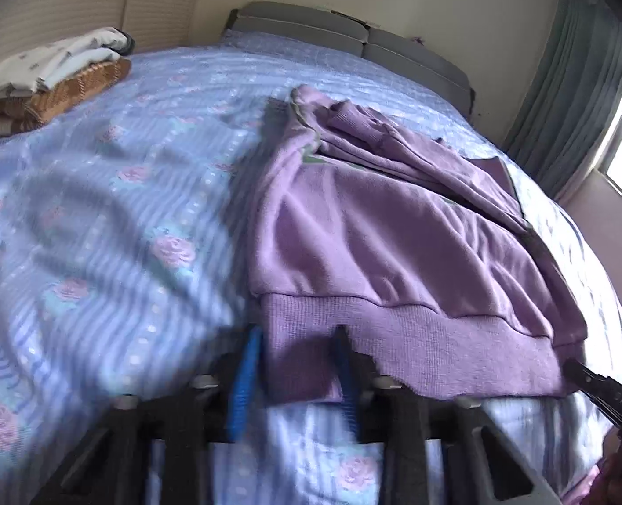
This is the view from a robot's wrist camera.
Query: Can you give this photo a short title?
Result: Folded Clothing on a Bed
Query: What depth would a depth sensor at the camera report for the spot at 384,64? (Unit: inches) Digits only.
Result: 57.5
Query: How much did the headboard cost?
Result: The photo can't show that.
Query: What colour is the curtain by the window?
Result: Dark grey-green
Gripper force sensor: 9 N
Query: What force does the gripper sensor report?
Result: 9 N
